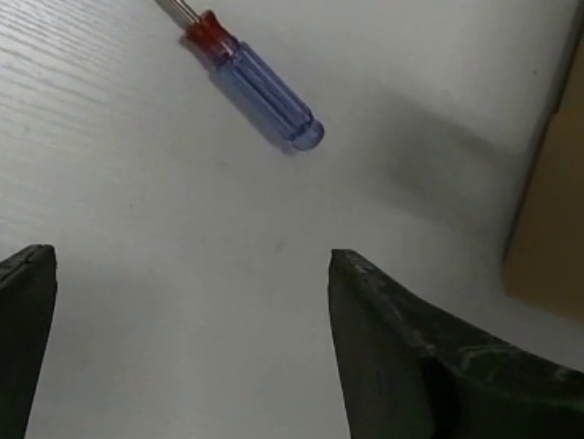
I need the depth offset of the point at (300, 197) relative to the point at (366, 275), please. Approx. 16.5 centimetres.
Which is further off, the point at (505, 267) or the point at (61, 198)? The point at (505, 267).
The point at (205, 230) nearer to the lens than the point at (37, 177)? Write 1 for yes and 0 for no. 0
